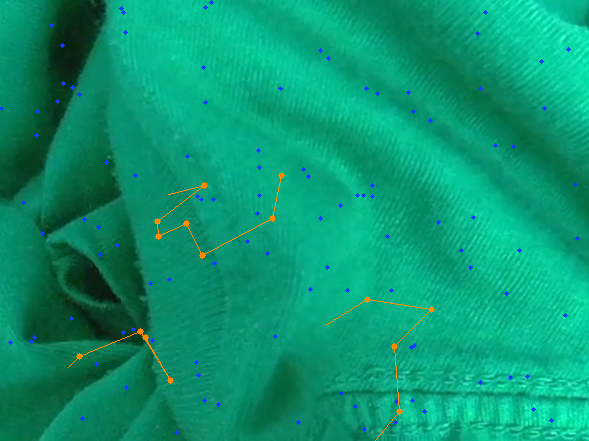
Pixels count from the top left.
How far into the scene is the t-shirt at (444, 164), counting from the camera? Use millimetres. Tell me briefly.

About 97 mm.

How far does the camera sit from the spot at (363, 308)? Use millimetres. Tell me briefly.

About 93 mm from the camera.

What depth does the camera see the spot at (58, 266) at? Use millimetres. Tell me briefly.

113 mm.

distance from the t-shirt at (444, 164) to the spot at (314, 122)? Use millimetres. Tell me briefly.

Looks like 20 mm.

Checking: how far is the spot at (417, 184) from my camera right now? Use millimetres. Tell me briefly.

That's 96 mm.

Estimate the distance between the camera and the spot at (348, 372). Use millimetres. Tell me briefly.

It's roughly 93 mm from the lens.

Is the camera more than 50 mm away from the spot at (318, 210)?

Yes

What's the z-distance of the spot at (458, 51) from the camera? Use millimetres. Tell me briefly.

It's roughly 93 mm from the lens.

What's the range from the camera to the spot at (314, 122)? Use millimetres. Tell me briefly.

Roughly 95 mm.

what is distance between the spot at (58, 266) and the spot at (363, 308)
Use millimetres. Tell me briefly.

About 55 mm apart.

